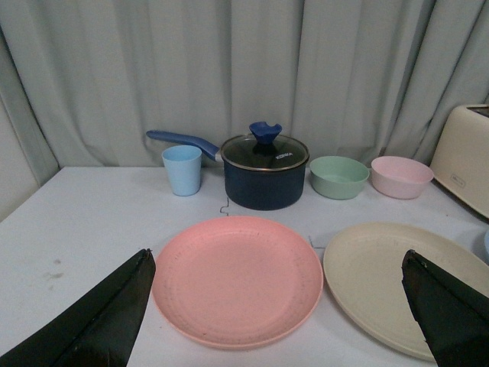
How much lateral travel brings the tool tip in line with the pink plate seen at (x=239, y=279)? 1.5cm left
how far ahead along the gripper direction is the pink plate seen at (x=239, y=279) roughly 22.9cm
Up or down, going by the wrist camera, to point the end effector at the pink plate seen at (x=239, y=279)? down
